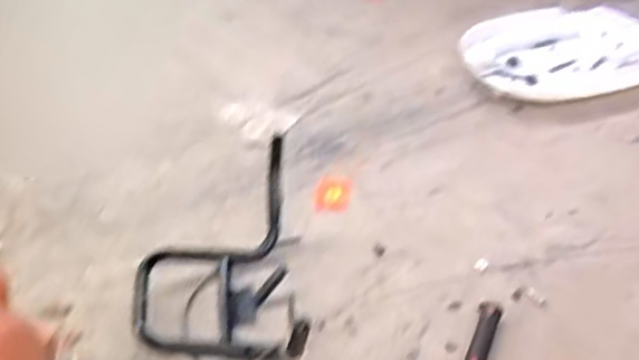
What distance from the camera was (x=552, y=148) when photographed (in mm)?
1163

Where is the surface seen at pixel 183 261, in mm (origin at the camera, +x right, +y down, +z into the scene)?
(-183, 109, 997)

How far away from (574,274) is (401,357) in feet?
0.849

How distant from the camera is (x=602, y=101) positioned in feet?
4.059

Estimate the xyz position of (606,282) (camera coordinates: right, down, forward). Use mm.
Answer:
(364, 130, 939)

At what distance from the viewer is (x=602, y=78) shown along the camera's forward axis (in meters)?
1.294

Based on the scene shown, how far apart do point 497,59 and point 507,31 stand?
8.3 centimetres

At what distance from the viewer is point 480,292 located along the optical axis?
0.955m

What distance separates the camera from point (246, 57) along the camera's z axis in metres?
1.397

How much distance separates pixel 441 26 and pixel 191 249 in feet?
2.429

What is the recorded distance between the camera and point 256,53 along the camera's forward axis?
4.565 feet

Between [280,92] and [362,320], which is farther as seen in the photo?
[280,92]

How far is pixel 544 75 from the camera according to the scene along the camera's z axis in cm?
130.7

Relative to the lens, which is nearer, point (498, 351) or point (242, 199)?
point (498, 351)

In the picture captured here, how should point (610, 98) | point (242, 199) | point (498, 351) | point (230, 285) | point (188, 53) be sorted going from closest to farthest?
point (498, 351), point (230, 285), point (242, 199), point (610, 98), point (188, 53)

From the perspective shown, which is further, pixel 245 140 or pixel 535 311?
pixel 245 140

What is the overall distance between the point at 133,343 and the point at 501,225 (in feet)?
1.740

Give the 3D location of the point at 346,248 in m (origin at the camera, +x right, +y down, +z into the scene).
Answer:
(0.038, 0.096, 1.030)

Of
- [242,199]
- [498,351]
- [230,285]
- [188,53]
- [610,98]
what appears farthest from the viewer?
[188,53]

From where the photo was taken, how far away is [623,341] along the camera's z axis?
0.868 meters

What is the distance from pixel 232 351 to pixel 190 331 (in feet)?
0.211

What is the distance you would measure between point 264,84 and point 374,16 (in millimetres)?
317

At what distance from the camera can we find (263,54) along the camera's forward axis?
138.2 cm
